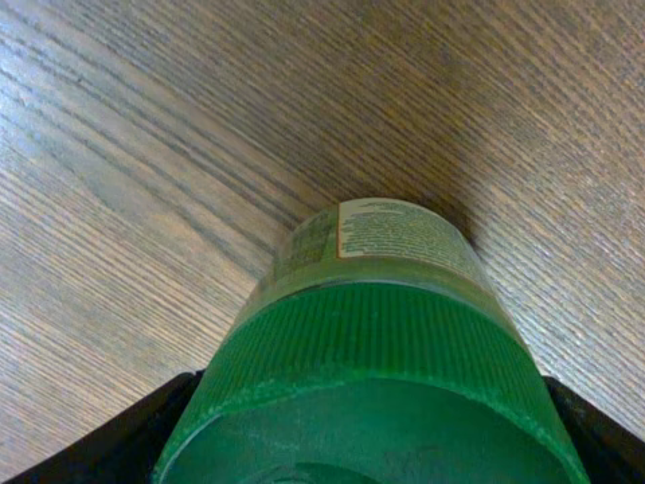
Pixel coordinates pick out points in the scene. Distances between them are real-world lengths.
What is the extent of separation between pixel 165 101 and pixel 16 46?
4.3 centimetres

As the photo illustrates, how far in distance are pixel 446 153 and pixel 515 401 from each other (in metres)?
0.079

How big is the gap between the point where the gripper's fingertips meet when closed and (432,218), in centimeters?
5.3

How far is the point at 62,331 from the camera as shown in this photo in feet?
0.525

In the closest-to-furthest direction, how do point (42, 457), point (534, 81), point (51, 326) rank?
point (534, 81) < point (51, 326) < point (42, 457)

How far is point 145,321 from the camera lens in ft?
0.506

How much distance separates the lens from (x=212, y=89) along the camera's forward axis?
124mm

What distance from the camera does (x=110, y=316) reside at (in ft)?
0.510

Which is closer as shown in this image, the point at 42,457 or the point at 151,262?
the point at 151,262

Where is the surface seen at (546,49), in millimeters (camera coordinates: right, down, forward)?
(59, -51, 109)

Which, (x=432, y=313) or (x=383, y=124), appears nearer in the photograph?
(x=432, y=313)

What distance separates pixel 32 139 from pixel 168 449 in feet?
0.367

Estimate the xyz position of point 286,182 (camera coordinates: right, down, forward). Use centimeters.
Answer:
(-1.0, -1.8, 13.1)

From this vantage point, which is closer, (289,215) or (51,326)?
(289,215)

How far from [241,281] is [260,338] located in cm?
7.4

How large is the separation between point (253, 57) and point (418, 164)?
5.4 centimetres

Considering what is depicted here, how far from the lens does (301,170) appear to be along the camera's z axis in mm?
129

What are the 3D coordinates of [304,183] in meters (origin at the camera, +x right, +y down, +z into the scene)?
(-0.005, -0.017, 0.130)

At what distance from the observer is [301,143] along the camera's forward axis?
0.126 metres

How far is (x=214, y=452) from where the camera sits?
7.8 cm

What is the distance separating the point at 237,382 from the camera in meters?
0.064

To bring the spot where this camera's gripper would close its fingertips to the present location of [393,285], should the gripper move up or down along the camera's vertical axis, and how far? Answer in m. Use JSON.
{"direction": "up", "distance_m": 0.027}

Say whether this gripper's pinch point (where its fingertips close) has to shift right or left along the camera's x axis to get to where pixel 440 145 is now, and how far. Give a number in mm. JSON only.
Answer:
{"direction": "right", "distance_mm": 26}

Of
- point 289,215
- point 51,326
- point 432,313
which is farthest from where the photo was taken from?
point 51,326

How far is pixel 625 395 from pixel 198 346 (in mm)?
149

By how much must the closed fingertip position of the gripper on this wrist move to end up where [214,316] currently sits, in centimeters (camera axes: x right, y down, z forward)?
(-4.4, -0.9, 5.5)

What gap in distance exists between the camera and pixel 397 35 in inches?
4.46
